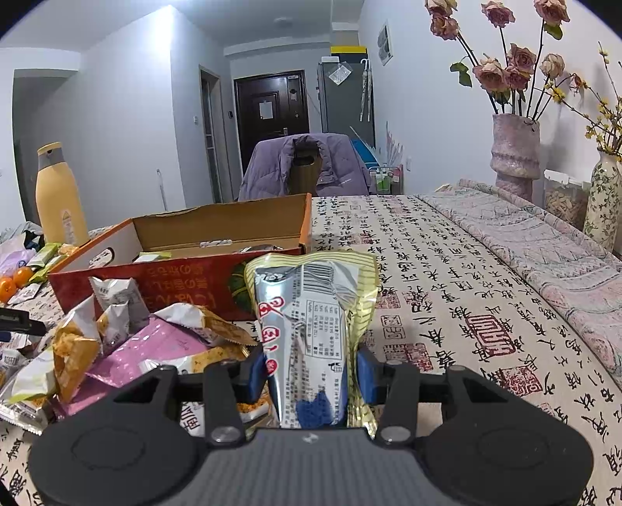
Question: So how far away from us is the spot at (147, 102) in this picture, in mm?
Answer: It's about 2125 millimetres away.

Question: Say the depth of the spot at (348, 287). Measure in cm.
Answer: I'd say 13.7 centimetres.

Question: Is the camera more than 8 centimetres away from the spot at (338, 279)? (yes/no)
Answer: yes

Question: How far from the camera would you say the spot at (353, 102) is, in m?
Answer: 2.594 metres, roughly.

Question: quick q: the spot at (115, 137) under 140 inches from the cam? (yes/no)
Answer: yes

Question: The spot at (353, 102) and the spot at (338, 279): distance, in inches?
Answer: About 122.4 inches.

